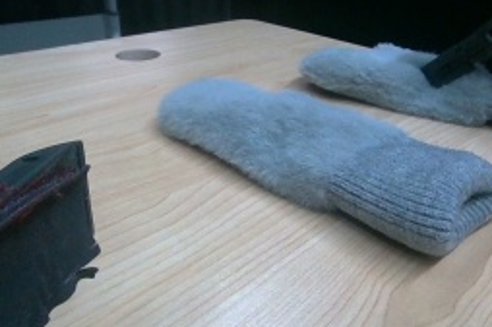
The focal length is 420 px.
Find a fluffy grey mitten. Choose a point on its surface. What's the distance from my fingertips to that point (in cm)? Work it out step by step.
Where the fingertips would meet: pixel (291, 173), depth ≈ 11.4 cm
Fluffy grey mitten: pixel (326, 155), depth ≈ 23.0 cm
Forward = object depth − fingertip depth = 23.0 − 11.4 = 11.6 cm
Right of the fingertips ≈ 2.9 cm
Down from the fingertips ≈ -0.2 cm
Distance = √(forward² + right² + down²) = √(11.6² + 2.9² + (-0.2)²) = 12.0 cm
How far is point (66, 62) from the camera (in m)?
0.445
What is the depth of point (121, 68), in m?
0.434
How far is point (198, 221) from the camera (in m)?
0.214
